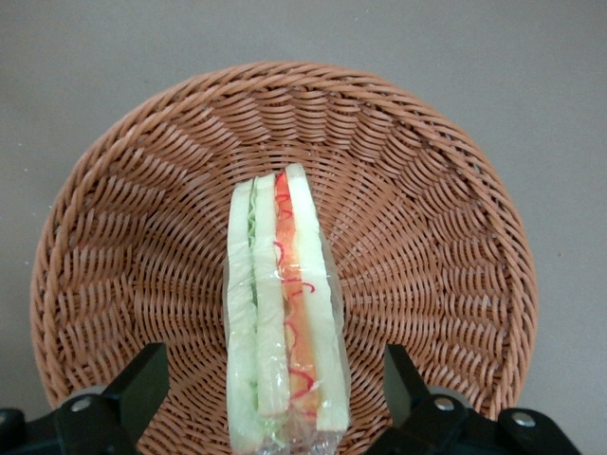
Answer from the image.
I'm trying to figure out if point (438, 138) or point (154, 378) is closer to the camera. Which? Tell me briefly. Point (154, 378) is closer to the camera.
Which of the two, point (459, 135) or the wicker basket at (431, 224), is further from the camera? Tell me briefly. The farther one is the wicker basket at (431, 224).
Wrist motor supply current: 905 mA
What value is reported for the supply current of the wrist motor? The reported supply current of the wrist motor is 905 mA.
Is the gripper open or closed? The gripper is open
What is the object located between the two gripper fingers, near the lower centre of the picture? A sandwich in clear wrapping
What's the z-distance of point (244, 262) from the camera? Use cm. Roughly is fine. Tell me briefly. Maybe 19 cm.
Depth estimate for the wrapped sandwich at (284, 318), please. Use cm. Roughly is fine. Tell me briefly. It's about 16 cm away.
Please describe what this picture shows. The picture shows a sandwich in clear plastic wrapping lying in a round, brown wicker basket on a grey surface, with two black gripper fingers at the lower edge.
